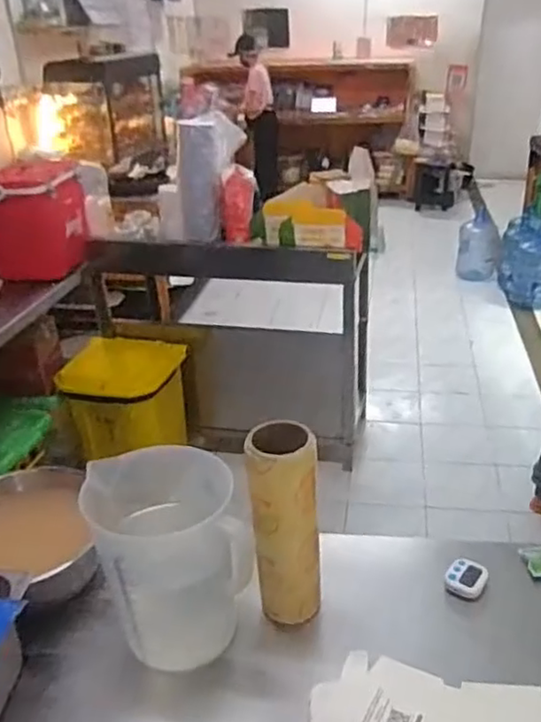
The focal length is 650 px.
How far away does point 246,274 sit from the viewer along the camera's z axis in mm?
2474

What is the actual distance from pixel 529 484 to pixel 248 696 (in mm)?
1703

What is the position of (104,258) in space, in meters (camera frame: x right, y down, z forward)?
(-0.578, -0.356, 2.364)

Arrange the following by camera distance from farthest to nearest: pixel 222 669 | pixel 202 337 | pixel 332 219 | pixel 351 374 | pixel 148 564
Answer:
pixel 202 337 → pixel 351 374 → pixel 332 219 → pixel 222 669 → pixel 148 564

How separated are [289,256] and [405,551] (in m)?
1.432

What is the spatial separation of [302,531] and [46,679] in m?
0.405

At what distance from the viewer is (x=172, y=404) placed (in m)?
2.443

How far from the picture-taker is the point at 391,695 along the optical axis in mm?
816

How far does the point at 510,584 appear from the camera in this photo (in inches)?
38.54

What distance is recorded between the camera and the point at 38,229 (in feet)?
7.313

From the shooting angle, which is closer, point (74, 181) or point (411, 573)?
point (411, 573)

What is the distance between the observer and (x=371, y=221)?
90.84 inches

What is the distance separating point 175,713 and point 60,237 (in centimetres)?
174.6

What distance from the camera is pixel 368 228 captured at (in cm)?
232.0

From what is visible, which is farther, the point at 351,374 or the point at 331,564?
the point at 351,374

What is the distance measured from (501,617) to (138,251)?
5.822 feet

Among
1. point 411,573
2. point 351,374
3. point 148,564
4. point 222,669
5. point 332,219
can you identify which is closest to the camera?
point 148,564

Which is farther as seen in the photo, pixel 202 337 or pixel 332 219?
pixel 202 337

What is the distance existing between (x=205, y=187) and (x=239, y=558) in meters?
1.663

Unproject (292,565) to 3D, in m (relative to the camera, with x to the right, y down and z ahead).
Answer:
(0.032, 0.293, 0.903)

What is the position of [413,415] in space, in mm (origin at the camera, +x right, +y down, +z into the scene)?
(649, 247, 2877)

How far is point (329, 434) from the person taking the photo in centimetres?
238.5

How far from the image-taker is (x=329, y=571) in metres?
1.018
